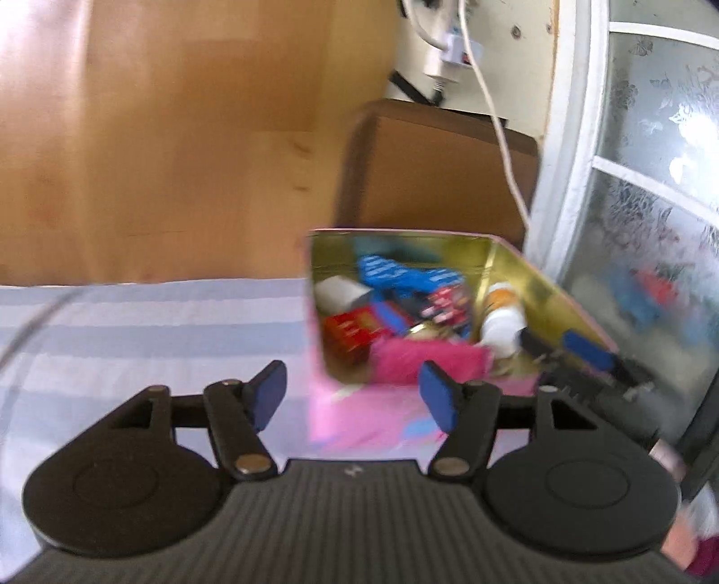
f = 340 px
[request] Please tell me the depth of the spot at pixel 512,416 as seen from the camera. Round it.
[reply] 0.09m
[request] Camera distance of the spot at pixel 602,169? Round it.
[reply] 0.44m
[request] What depth would a depth sensor at the camera report for the striped bedsheet near 135,323? Round it.
[reply] 0.34m
